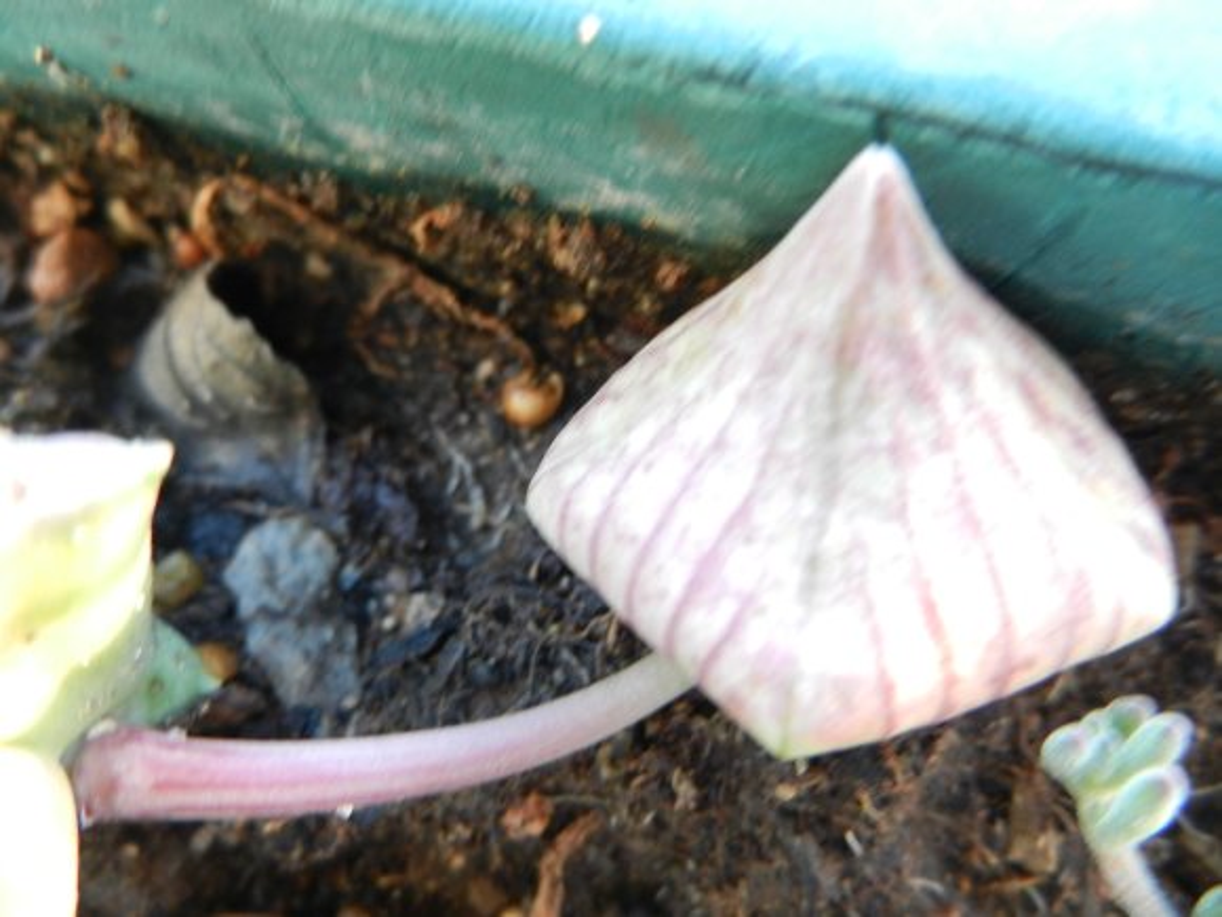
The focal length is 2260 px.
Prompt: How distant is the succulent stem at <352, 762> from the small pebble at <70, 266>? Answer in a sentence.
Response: The small pebble at <70, 266> and the succulent stem at <352, 762> sit about 0.074 meters from each other.

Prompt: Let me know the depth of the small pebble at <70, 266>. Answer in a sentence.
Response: The distance from the camera to the small pebble at <70, 266> is 0.243 meters.

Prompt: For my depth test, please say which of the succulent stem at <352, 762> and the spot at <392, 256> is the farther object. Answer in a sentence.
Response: Of the succulent stem at <352, 762> and the spot at <392, 256>, the more distant from the viewpoint is the spot at <392, 256>.

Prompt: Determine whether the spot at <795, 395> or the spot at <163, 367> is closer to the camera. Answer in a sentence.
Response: Comparing the spot at <795, 395> with the spot at <163, 367>, the nearer to the camera is the spot at <795, 395>.

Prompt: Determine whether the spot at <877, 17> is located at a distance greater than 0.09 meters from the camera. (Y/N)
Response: Y

